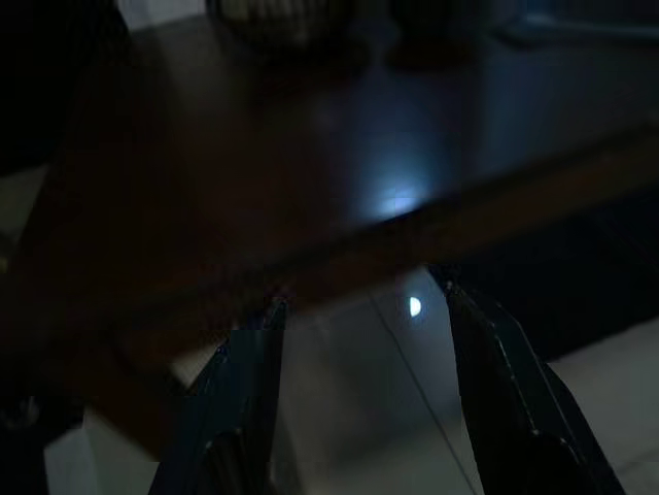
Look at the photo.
**Estimate the camera's range to the surface at (253, 361). Report lengths in m. A rough figure will do.**
Seen from the camera, the surface at (253, 361) lies at a depth of 0.08 m.

**Camera-to-surface at (507, 165) range in m? A rough figure will do.**
The depth of the surface at (507, 165) is 0.25 m.

**depth of the surface at (211, 364)
Report lengths in m. A rough figure will do.**
Measured from the camera, the surface at (211, 364) is 0.08 m away.

**Give me the depth of the surface at (228, 231). Report lengths in m. A rough figure will do.**
Relative to the camera, the surface at (228, 231) sits at a depth of 0.25 m.

**Give me the range from the camera to the surface at (601, 363). Report lengths in m. A rough figure will do.**
From the lens, the surface at (601, 363) is about 0.86 m away.

**In this picture, how far from the camera is the surface at (193, 470) in m? A rough figure will do.**
In camera coordinates, the surface at (193, 470) has a depth of 0.06 m.

